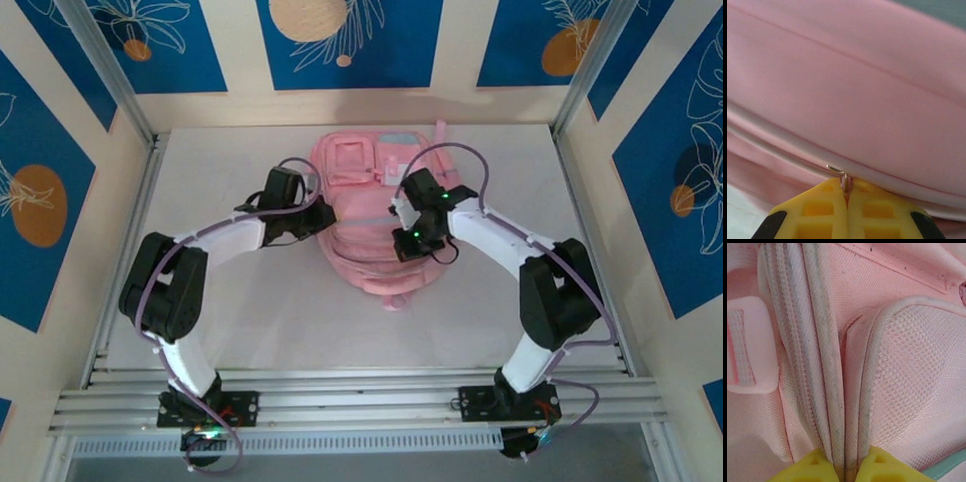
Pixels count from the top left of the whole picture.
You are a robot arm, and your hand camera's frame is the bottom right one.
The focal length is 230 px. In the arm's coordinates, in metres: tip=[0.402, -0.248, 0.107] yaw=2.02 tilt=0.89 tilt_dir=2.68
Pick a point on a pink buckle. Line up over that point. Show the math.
Pink buckle: at (741, 345)
Spot straight below the gripper: (802, 445)
Gap right in the image ≈ -0.033 m
Gap up in the image ≈ 0.049 m
Image right, in the arm's axes = (cos(yaw), sin(yaw)) = (cos(2.02), sin(2.02)) = (-0.434, 0.901)
Image up, in the arm's axes = (-sin(yaw), cos(yaw)) = (-0.901, -0.434)
Move = gap right × image right + gap up × image up = -0.033 × (-0.434, 0.901) + 0.049 × (-0.901, -0.434) = (-0.030, -0.051) m
Target = tip + move = (0.402, -0.248) + (-0.030, -0.051) = (0.372, -0.299) m
Length of the move = √((-0.030)² + (-0.051)²) = 0.059 m
Lined up already (within 0.02 m)? 0.059 ≥ 0.02, so no
